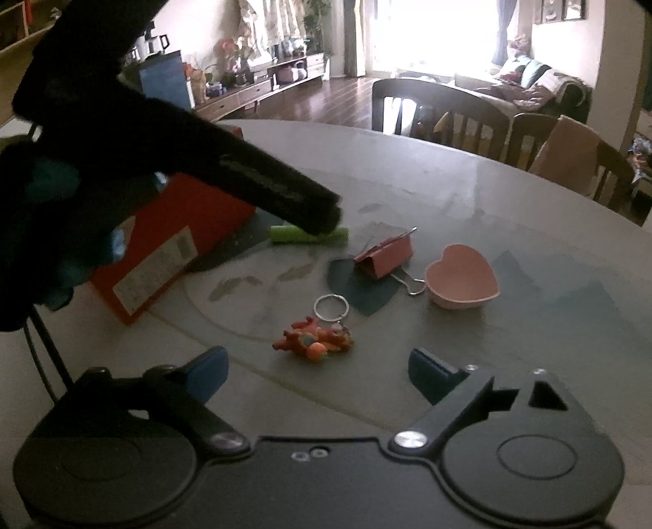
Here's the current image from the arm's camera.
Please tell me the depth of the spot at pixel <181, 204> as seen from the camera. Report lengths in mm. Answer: 269 millimetres
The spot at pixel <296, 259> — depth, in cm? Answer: 31.1 centimetres
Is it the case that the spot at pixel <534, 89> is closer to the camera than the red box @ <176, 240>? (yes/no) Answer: no
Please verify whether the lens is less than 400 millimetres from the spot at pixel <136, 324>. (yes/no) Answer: yes
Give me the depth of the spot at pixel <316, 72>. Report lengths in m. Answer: 3.697 metres
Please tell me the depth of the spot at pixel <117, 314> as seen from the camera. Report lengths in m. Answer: 0.241 metres
